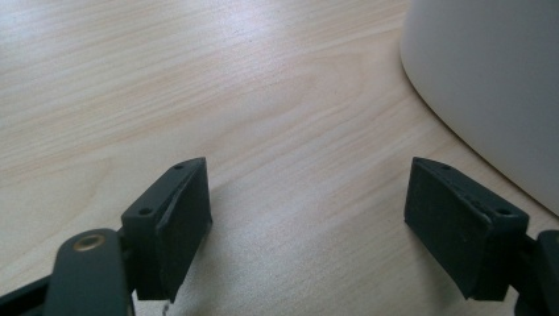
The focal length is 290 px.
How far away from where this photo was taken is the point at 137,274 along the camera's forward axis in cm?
6.8

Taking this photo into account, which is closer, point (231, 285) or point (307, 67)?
point (231, 285)

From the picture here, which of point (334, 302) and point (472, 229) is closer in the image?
point (472, 229)

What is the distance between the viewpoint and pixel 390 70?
0.166 m

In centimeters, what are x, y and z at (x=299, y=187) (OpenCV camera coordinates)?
(0.9, 1.4, 13.2)

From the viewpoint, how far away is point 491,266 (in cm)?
6.8

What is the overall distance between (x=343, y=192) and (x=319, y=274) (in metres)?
0.037

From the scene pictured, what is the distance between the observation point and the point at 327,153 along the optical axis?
0.460 feet

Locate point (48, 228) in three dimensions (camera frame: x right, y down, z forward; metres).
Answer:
(-0.100, 0.030, 0.123)

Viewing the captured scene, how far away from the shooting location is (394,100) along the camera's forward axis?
0.156 m

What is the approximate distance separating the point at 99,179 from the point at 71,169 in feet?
0.052

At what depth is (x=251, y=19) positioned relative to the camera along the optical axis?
0.179 meters

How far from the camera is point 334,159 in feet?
0.456

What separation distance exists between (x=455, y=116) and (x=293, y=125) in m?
0.080

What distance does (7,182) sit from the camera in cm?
13.3

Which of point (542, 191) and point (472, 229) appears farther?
point (542, 191)

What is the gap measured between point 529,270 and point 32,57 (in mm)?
243
